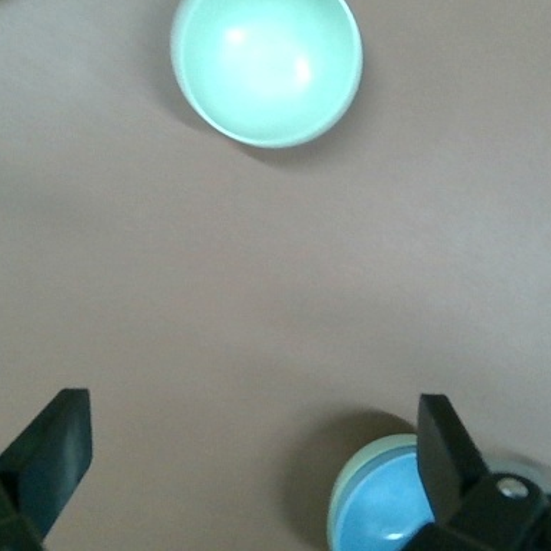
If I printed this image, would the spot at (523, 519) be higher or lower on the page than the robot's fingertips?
lower

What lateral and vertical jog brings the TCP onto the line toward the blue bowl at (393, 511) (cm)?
10.0 cm to the right and 22.4 cm down

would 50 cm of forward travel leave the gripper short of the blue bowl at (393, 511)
no

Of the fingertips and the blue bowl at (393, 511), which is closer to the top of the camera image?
the fingertips

